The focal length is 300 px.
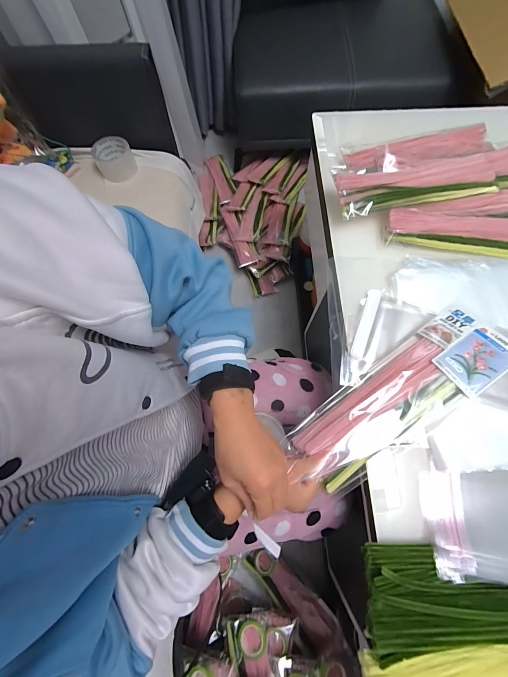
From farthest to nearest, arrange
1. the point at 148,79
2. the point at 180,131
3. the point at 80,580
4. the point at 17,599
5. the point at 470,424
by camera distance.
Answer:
the point at 180,131, the point at 148,79, the point at 470,424, the point at 80,580, the point at 17,599

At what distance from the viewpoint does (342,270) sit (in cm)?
51.3

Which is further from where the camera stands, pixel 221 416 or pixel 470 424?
pixel 470 424

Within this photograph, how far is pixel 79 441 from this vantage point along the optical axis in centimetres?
25.4

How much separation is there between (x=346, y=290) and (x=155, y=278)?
1.066 ft

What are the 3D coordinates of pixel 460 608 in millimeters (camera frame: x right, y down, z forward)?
(239, 310, 353)

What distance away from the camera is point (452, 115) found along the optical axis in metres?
0.648

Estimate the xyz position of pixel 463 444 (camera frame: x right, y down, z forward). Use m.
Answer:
(0.294, 0.146, 0.416)

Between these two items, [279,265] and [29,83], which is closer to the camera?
[29,83]

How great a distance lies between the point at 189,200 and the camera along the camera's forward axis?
2.746 feet

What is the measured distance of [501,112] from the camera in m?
0.651

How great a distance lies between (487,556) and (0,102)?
3.882 feet

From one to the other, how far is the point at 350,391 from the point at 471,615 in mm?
276

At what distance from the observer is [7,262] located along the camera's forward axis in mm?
192

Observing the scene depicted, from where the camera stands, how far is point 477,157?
552mm

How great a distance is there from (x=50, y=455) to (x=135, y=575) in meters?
0.196

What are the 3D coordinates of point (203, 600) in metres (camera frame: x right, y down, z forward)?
(-0.132, 0.677, 0.809)

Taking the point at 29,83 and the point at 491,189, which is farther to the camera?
the point at 29,83

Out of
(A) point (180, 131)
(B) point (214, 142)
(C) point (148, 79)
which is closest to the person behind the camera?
(C) point (148, 79)

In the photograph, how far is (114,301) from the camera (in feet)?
0.902

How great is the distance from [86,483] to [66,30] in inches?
37.73

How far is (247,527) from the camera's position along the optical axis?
1.597 ft

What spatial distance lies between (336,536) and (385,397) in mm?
568
